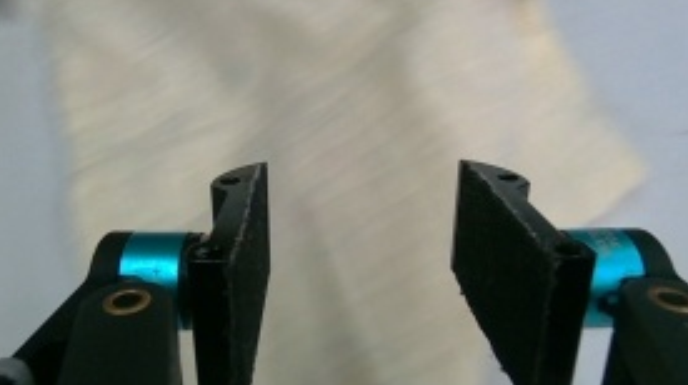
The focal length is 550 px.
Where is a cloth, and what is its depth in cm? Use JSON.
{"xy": [316, 43], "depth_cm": 25.1}
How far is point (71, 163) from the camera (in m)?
0.212
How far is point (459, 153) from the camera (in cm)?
21.4
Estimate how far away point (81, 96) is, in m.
0.233
